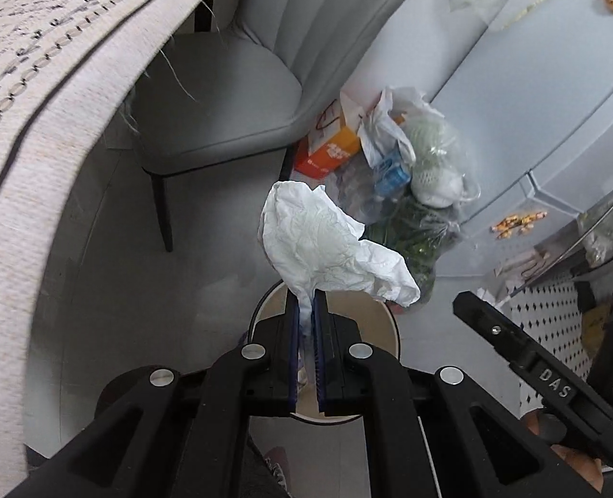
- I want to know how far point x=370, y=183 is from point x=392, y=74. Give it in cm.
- It's about 40.9 cm.
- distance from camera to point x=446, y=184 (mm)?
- About 700 mm from the camera.
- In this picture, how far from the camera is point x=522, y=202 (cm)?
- About 59.9 cm.
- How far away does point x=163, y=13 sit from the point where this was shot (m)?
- Roughly 0.134 m from the viewpoint.
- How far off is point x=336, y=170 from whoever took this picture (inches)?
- 43.5 in, roughly.
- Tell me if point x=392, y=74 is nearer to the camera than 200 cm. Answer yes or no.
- yes
